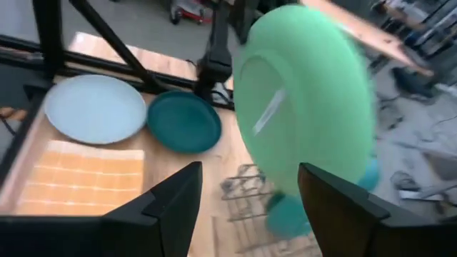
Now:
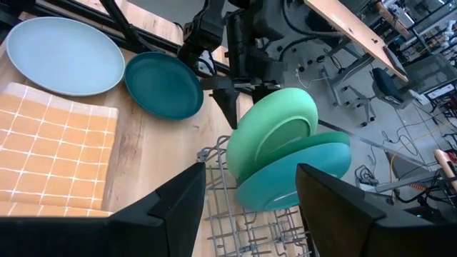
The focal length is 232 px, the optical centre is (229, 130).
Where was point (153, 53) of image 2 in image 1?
[171, 93]
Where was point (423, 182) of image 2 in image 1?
out of view
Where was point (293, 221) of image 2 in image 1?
hidden
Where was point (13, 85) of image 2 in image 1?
[52, 142]
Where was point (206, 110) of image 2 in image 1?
[227, 139]
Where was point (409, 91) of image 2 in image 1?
[436, 85]
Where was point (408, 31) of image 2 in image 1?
[423, 24]
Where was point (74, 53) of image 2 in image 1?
[101, 104]
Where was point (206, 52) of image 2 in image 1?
[218, 83]
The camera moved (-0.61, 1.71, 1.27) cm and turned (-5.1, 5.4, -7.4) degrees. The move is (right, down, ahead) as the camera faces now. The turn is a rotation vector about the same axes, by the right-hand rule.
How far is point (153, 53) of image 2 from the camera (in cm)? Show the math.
Same point in image 1: (171, 93)
Lens distortion: small
Corrected for the turn = (171, 93) rotated by (5.1, -5.4, 7.4) degrees = (153, 61)
Shift in y = 61 − 53 = 8 px, too small to triangulate
Depth ≈ 57.6 cm
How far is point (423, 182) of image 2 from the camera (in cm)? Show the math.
Same point in image 1: out of view, so can't triangulate
Depth ≈ 227.3 cm
